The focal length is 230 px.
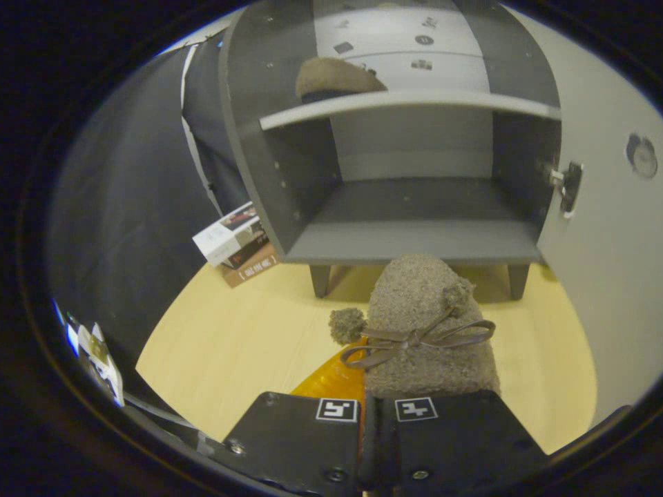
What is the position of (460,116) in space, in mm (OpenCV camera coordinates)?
(233, -307, 318)

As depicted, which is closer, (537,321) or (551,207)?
(551,207)

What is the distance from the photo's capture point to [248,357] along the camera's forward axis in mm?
319

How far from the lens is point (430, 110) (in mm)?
333

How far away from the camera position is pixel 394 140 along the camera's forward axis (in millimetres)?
405

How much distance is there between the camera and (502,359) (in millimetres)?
196

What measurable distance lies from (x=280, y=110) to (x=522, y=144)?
356 mm

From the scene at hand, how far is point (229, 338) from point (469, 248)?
0.427 metres

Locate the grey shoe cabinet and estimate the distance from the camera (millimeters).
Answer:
(402, 238), 275 millimeters

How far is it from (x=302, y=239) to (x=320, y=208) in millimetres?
102

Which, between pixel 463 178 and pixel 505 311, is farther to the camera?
pixel 463 178

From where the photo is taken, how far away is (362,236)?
0.991ft

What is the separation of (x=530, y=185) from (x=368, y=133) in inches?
13.08

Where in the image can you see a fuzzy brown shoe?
[427,324]

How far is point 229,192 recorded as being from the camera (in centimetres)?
86.1

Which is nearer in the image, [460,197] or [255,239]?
[460,197]

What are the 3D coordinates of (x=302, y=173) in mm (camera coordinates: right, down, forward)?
(-50, -136, 344)

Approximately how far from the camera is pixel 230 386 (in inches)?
10.51

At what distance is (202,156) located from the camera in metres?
0.781

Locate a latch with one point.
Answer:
(570, 186)

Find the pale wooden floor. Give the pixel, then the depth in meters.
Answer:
[237,345], 0.346 meters
